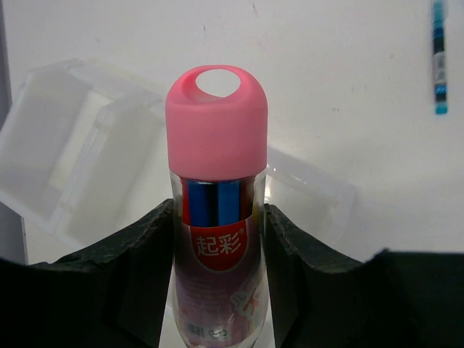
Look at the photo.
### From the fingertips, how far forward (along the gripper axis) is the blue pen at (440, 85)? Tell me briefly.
The approach-axis offset between the TCP and the blue pen at (440, 85) is 0.164 meters.

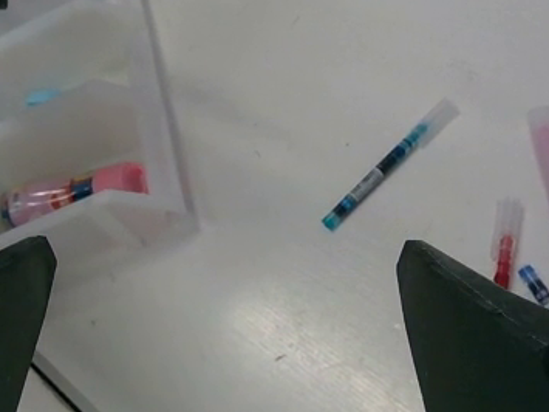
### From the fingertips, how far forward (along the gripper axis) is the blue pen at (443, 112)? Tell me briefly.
The approach-axis offset between the TCP and the blue pen at (443, 112) is 0.269 meters.

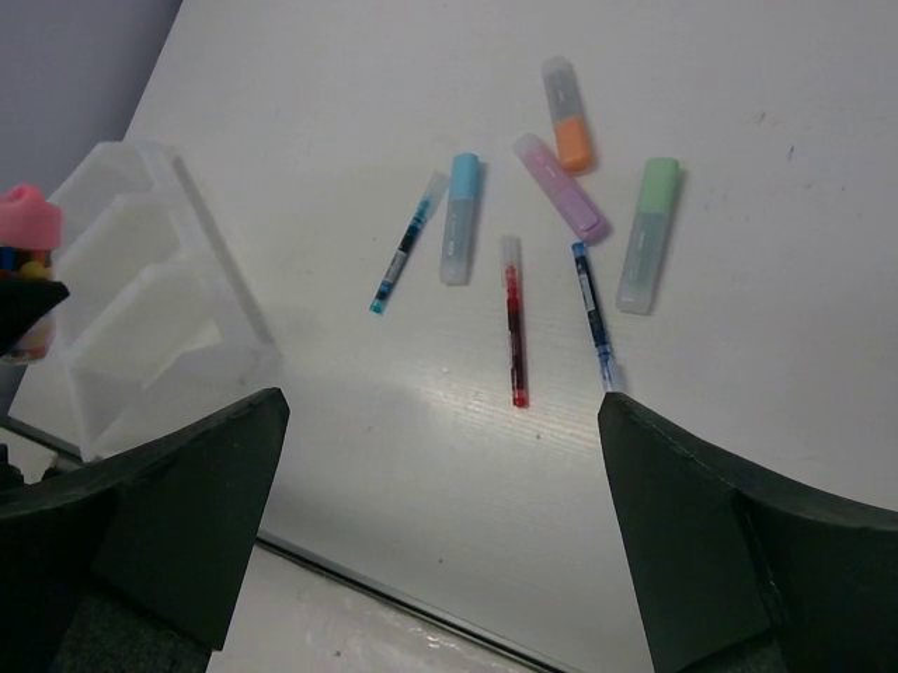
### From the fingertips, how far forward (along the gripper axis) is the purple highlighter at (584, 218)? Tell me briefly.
The approach-axis offset between the TCP and the purple highlighter at (584, 218) is 0.253 meters.

